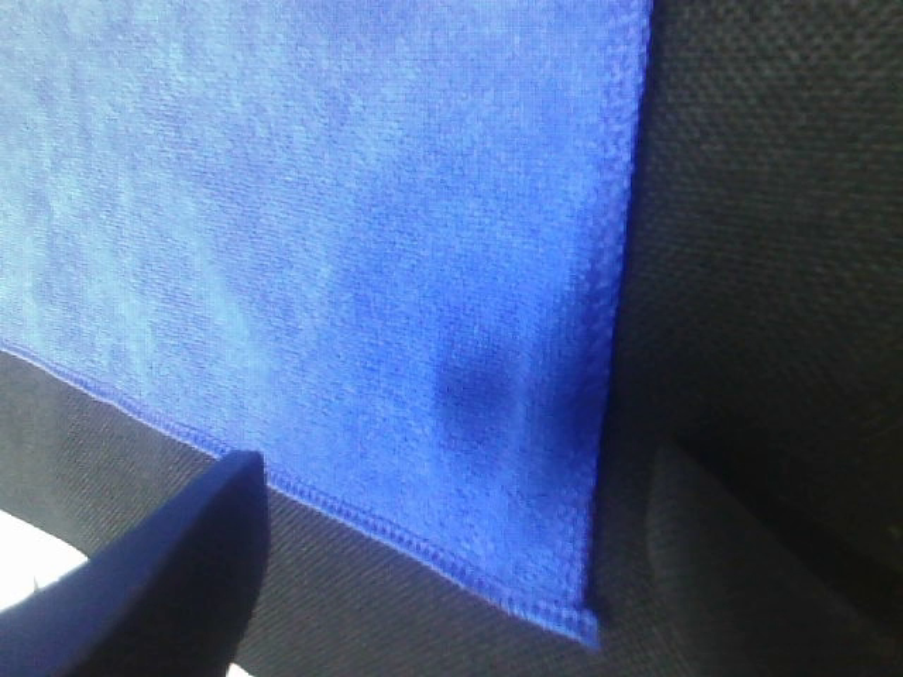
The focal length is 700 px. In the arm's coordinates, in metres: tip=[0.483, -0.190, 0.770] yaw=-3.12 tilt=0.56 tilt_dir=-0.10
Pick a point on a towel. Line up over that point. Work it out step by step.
Towel: at (312, 233)
Going straight down, the gripper lands at: (508, 447)
Gap right in the image: about -0.048 m
Gap up in the image: about 0.037 m
Image right, in the arm's axes = (cos(yaw), sin(yaw)) = (cos(-3.12), sin(-3.12)) = (-1.000, -0.022)
Image up, in the arm's axes = (-sin(yaw), cos(yaw)) = (0.022, -1.000)
Move = gap right * image right + gap up * image up = -0.048 * (-1.000, -0.022) + 0.037 * (0.022, -1.000) = (0.049, -0.036) m
Target = tip + move = (0.483, -0.190) + (0.049, -0.036) = (0.532, -0.226) m
Distance to move = sqrt(0.049^2 + (-0.036)^2) = 0.061 m
Lined up before the move (within 0.02 m)? 0.061 >= 0.02, so no
